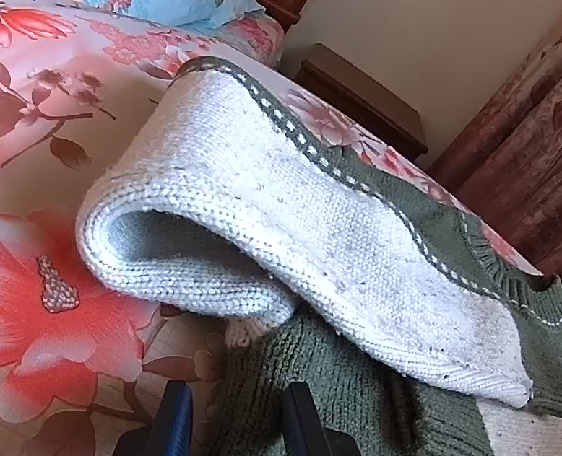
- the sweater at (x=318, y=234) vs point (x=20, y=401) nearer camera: Point (x=20, y=401)
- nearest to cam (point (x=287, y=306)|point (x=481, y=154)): Point (x=287, y=306)
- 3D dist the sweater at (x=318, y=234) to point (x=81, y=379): 10 centimetres
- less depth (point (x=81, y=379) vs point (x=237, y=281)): Point (x=81, y=379)
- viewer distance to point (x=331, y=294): 14 centimetres
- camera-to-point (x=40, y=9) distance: 25 centimetres
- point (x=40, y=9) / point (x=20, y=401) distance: 26 centimetres
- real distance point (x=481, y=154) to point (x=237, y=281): 138 centimetres
